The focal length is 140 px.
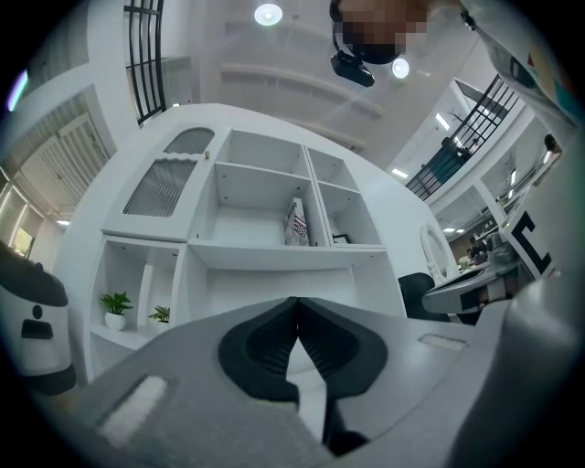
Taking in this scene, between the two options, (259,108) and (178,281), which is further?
(259,108)

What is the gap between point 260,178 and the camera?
0.533 metres

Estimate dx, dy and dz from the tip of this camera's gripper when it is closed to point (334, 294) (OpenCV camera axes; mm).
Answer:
(189, 255, 525)

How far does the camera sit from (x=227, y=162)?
0.652 meters

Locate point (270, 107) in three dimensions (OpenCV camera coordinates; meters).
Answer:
(-0.698, -3.642, 3.165)

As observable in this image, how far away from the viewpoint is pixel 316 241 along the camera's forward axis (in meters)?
0.482

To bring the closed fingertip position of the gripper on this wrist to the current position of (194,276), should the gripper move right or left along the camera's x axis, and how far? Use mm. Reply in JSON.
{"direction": "left", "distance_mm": 289}

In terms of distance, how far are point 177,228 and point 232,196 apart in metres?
0.360

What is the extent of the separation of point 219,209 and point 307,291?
57.9 cm

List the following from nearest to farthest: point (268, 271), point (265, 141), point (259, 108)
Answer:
point (268, 271) < point (265, 141) < point (259, 108)

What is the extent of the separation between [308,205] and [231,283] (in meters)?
0.465

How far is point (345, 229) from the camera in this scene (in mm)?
763

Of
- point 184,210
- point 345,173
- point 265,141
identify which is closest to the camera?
point 184,210

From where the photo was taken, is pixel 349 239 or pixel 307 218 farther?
pixel 349 239

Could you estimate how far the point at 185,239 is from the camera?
28.0 cm

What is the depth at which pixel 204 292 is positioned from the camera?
1.370 feet

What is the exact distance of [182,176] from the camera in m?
0.355

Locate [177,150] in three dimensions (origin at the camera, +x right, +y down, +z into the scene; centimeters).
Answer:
(-46.1, -32.6, 40.2)

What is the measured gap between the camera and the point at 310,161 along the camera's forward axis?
2.138 feet

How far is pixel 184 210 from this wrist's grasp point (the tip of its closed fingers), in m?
0.375

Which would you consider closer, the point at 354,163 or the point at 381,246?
the point at 381,246

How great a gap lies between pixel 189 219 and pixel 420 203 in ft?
8.165

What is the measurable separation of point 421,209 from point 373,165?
0.913m

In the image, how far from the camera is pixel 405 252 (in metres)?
0.909

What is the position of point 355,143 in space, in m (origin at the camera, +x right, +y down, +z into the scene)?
(2.283, -3.364, 4.403)

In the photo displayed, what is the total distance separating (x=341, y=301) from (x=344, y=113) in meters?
5.133

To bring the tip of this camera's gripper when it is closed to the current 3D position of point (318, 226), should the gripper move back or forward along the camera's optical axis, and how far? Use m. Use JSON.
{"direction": "forward", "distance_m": 0.373}
